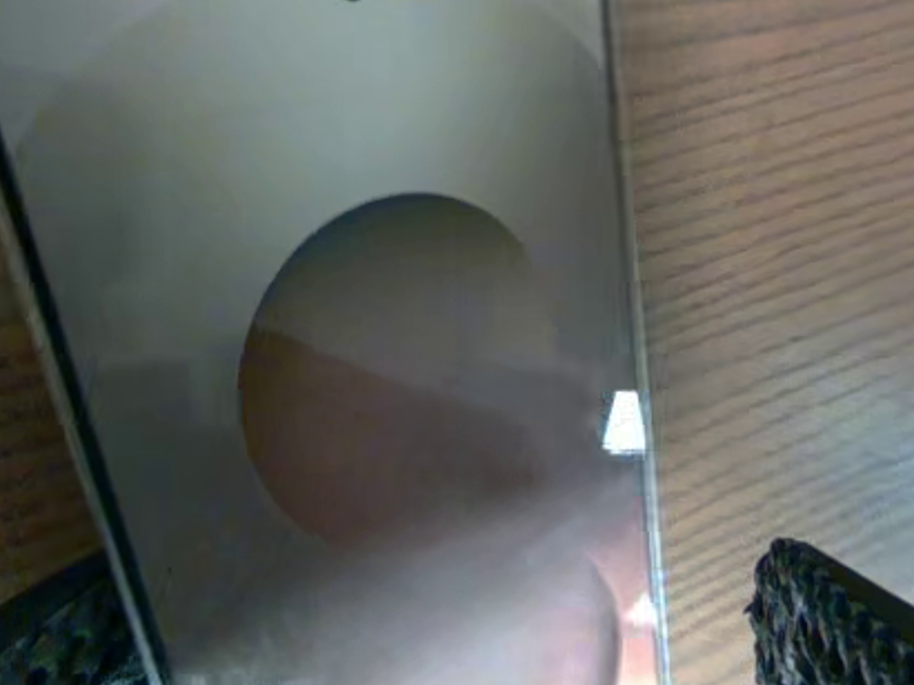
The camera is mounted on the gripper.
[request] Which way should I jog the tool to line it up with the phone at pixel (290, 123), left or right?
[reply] left
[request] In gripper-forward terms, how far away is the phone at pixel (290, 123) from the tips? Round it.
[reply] 0.02 meters
